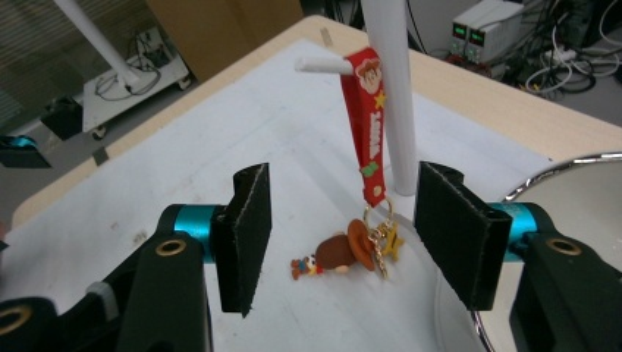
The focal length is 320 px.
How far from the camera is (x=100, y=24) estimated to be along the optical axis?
6.409 feet

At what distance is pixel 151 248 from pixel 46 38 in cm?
270.7

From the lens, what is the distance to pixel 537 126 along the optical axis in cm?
29.0

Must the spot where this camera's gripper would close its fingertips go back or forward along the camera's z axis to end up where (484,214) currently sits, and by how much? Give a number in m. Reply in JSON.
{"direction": "back", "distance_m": 0.041}

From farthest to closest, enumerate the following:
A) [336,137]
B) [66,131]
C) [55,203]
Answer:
[66,131], [55,203], [336,137]

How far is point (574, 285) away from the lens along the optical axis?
0.181 ft

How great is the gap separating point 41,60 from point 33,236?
232.6 cm

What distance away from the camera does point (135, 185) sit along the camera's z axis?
405mm

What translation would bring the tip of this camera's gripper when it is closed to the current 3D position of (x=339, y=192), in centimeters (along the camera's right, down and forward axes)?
(1.8, 1.0, 18.6)

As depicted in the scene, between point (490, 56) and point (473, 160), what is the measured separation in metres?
1.188

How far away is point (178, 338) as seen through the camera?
0.046 meters

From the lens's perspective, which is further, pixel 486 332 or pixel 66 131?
pixel 66 131

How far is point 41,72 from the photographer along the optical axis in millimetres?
2098

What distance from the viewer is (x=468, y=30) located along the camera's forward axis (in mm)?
1197

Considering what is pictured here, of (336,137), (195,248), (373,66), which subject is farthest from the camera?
(336,137)

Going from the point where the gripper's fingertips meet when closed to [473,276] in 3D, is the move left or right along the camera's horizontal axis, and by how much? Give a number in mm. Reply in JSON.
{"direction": "right", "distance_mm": 29}

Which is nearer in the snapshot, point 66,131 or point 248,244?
point 248,244

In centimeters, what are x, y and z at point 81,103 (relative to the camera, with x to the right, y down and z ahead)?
(-149.7, -47.2, 206.6)

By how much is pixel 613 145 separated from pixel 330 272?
248 mm

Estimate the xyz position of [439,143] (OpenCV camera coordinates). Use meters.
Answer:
(0.122, -0.031, 0.301)

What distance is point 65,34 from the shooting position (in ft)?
6.734

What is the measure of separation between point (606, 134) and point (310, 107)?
0.281m

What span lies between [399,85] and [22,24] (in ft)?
8.700

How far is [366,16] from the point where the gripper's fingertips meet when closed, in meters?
0.100

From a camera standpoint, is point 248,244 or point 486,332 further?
point 486,332

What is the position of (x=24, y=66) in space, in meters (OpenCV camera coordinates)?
(-1.841, -0.700, 2.038)

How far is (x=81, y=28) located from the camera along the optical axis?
167.5 cm
